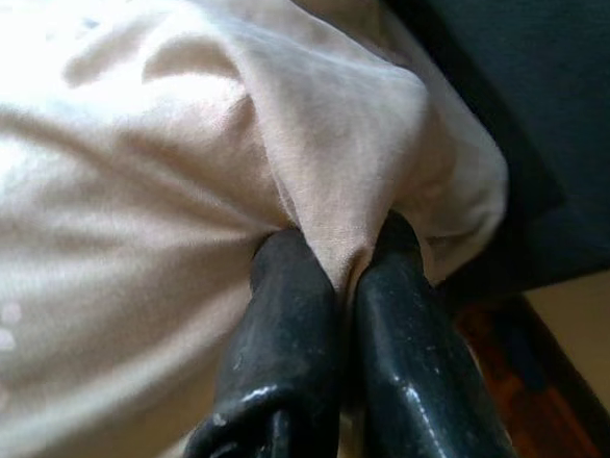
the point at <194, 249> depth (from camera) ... 9 cm
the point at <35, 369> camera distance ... 9 cm
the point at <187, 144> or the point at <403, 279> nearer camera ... The point at <403, 279>
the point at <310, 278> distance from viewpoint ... 7 cm
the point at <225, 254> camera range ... 9 cm
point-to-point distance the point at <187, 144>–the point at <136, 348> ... 4 cm
